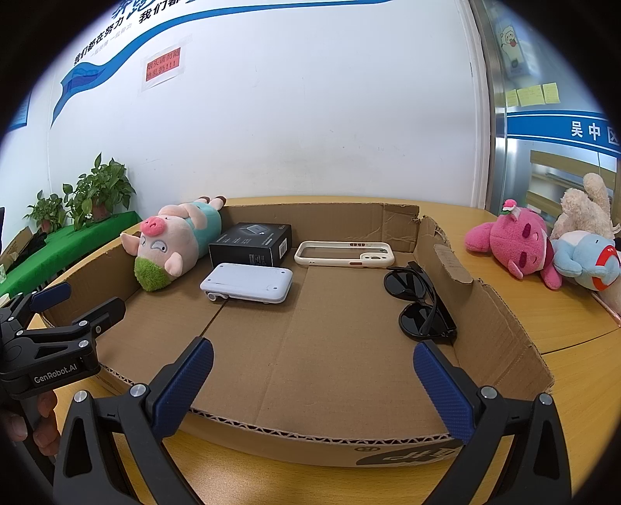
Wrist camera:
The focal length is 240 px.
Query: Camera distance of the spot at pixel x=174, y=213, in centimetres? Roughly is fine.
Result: Approximately 32 centimetres.
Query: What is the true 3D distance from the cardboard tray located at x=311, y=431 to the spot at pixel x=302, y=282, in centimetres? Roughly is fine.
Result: Approximately 20 centimetres.
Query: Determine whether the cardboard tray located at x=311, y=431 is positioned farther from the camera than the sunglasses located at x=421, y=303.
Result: No.
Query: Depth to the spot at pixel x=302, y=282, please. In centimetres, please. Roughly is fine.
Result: Approximately 32 centimetres.
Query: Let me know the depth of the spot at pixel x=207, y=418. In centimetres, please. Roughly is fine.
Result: Approximately 9 centimetres.
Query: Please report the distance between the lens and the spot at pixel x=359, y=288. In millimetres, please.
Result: Approximately 300 millimetres.
